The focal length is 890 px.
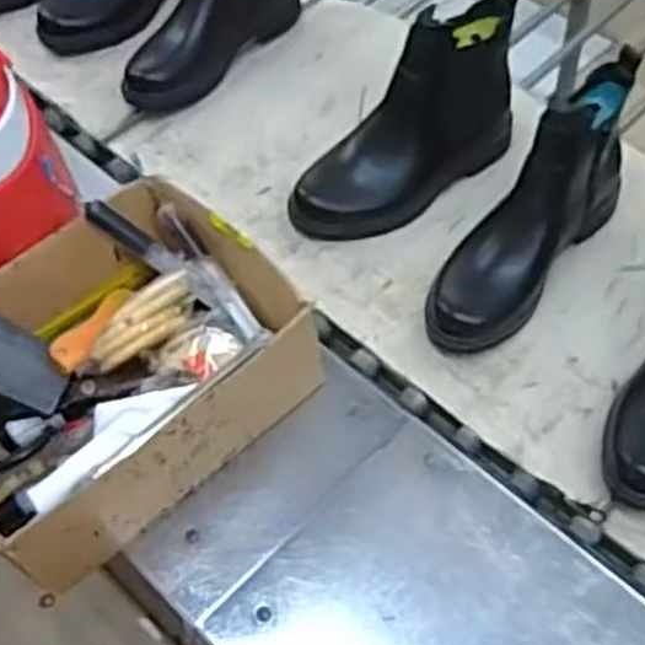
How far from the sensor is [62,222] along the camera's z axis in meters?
0.698

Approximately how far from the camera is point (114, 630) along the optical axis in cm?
133.7

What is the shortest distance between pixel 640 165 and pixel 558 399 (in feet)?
0.869

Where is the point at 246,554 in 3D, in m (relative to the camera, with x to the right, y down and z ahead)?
(-0.056, 0.172, 0.643)

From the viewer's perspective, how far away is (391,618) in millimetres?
600

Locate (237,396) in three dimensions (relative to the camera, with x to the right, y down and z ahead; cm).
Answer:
(-5.9, 5.3, 62.3)

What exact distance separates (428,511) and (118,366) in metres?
0.265

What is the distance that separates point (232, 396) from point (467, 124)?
1.216 ft

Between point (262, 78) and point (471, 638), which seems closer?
point (471, 638)

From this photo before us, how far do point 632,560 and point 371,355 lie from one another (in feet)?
0.885

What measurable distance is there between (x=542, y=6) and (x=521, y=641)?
2.803 ft

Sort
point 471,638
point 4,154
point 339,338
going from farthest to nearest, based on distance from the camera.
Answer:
point 339,338 → point 4,154 → point 471,638

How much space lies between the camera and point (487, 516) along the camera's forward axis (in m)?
0.636

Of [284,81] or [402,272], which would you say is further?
[284,81]

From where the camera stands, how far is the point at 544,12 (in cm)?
115.6

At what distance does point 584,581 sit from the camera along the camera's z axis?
0.597m

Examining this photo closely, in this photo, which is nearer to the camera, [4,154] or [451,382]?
[4,154]

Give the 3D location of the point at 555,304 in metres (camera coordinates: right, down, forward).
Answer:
(0.203, -0.015, 0.770)

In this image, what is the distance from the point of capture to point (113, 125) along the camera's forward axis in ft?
3.182

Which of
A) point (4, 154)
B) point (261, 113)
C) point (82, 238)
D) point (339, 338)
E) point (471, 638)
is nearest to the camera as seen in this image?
point (471, 638)

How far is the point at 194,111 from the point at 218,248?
0.312 meters

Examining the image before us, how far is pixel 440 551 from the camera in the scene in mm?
626

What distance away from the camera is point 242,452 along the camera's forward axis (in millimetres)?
689
